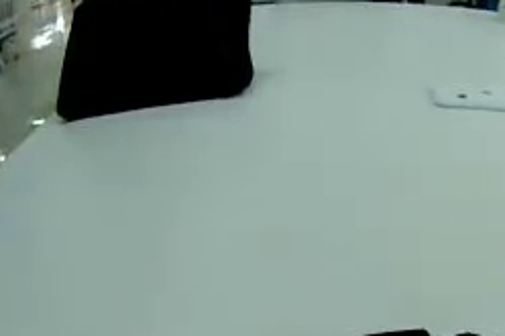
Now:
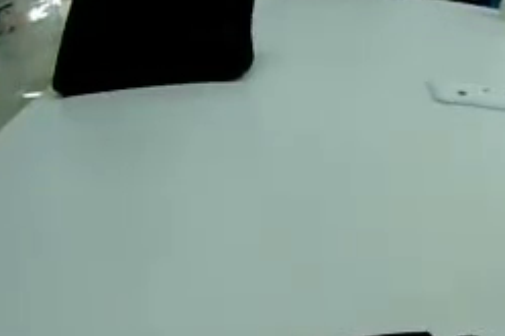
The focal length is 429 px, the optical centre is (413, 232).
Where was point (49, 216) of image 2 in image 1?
[58, 237]
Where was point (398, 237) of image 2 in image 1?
[399, 241]
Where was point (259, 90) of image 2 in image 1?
[260, 105]
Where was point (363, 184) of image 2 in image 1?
[364, 191]
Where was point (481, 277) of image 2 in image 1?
[484, 278]
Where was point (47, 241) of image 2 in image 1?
[56, 261]
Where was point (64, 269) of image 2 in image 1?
[72, 288]
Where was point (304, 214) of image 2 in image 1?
[306, 224]
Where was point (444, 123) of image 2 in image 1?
[445, 127]
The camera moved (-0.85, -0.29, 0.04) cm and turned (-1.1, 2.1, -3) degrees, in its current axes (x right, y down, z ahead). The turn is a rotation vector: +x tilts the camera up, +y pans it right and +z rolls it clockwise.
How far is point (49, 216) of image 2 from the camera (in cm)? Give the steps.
Match in image 1: (58, 237)
Lens distortion: too large to triangulate
Estimated depth ≈ 20.7 cm
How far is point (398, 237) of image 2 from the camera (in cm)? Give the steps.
Match in image 1: (399, 241)
Lens distortion: small
With the camera's turn undone = (399, 241) rotated by (1.1, -2.1, 3) degrees = (383, 232)
Disparity in x = 383 - 398 = -15 px
Pixels from centre = 383 - 413 = -30 px
Depth = (focal length * move right - pixels from centre * move ahead) / disparity = (429 * (-0.85) - (-30) * 0.04) / (-15) = (-364.65 - (-1.2)) / (-15) = -363.45 / (-15) = 24.2 cm
